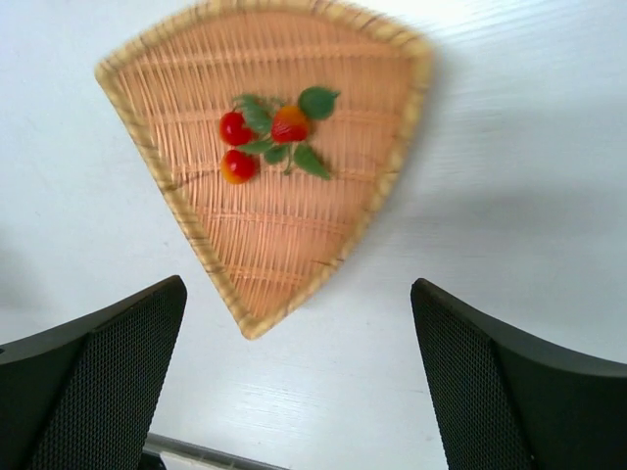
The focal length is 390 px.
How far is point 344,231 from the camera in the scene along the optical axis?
262mm

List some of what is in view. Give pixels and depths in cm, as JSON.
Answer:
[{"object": "woven basket", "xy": [294, 245], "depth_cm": 29.1}, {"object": "white counter", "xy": [529, 157], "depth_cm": 22.7}]

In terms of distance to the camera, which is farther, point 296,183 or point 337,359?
point 337,359

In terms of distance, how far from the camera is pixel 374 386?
35.4cm

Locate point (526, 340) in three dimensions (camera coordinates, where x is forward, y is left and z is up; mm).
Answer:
(87, -49, -23)

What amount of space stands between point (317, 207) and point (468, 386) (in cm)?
19.7

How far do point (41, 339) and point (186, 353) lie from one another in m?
0.385

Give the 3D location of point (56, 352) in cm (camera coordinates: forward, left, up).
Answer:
(7.5, 5.1, -2.2)

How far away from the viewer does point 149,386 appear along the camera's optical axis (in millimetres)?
117

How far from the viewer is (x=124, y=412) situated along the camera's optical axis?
0.333ft

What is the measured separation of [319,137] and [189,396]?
15.02 inches

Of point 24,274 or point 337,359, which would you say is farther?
point 24,274

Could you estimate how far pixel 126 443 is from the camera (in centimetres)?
10.3

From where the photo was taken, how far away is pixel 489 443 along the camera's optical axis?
8.4 cm

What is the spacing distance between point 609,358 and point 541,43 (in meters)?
0.211

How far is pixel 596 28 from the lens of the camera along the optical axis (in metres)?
0.192

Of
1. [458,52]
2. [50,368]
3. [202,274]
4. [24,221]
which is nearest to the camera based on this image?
[50,368]

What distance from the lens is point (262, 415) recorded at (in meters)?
0.441
